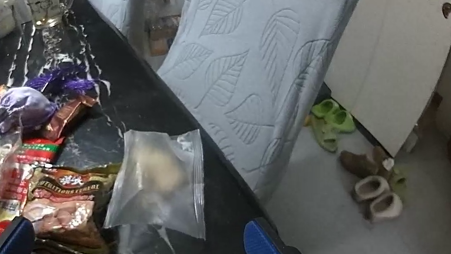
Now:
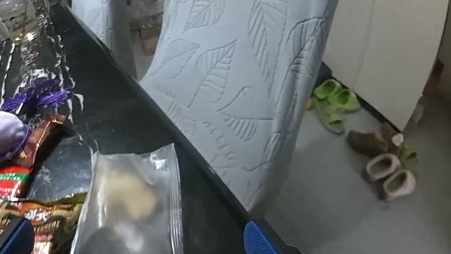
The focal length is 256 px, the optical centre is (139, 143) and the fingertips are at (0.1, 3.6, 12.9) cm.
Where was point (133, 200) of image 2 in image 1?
[164, 172]
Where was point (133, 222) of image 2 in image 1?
[162, 191]
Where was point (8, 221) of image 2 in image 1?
[47, 182]
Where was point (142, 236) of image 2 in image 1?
[170, 203]
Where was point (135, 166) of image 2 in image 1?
[167, 143]
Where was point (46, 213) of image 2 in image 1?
[81, 179]
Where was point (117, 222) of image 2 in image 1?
[150, 190]
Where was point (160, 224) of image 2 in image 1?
[186, 195]
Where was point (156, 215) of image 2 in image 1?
[182, 186]
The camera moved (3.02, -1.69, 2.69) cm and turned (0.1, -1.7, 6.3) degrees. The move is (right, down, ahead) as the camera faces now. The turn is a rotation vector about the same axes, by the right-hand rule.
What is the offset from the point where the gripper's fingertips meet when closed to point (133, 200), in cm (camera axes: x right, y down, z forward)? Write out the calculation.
In image 1: (164, 172)
Lens distortion: small
With the camera's turn undone = (164, 172) rotated by (-0.1, 1.7, -6.3) degrees = (175, 169)
Shift in x = 175 - 133 = 42 px
Pixels from centre = 175 - 139 = 36 px
Depth = (focal length * move right - pixels from centre * move ahead) / shift = (256 * 3.02 - 36 * 2.69) / 42 = (773.12 - 96.84) / 42 = 676.28 / 42 = 16.1 cm
Right of the camera = (x - centre x) * depth / focal length = (133 - 139) * 16.1 / 256 = -0.4 cm
Down from the camera = (y - centre y) * depth / focal length = (200 - 143) * 16.1 / 256 = 3.6 cm
From the fingertips = (right, down, depth) - fingertips = (-0.4, 3.6, 16.1) - (0.1, 3.6, 12.9) = (-0.5, 0.0, 3.2) cm
Between the fingers? no
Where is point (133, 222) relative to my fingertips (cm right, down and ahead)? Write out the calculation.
In image 1: (162, 191)
Lens distortion: small
With the camera's turn undone = (162, 191) rotated by (-0.1, 1.7, -6.3) degrees = (175, 188)
Shift in x = 175 - 133 = 42 px
Pixels from centre = 175 - 139 = 36 px
Depth = (focal length * move right - pixels from centre * move ahead) / shift = (256 * 3.02 - 36 * 2.69) / 42 = (773.12 - 96.84) / 42 = 676.28 / 42 = 16.1 cm
Right of the camera = (x - centre x) * depth / focal length = (133 - 139) * 16.1 / 256 = -0.4 cm
Down from the camera = (y - centre y) * depth / focal length = (222 - 143) * 16.1 / 256 = 5.0 cm
From the fingertips = (right, down, depth) - fingertips = (-0.4, 5.0, 16.1) - (0.1, 3.6, 12.9) = (-0.5, 1.4, 3.2) cm
Between the fingers? no
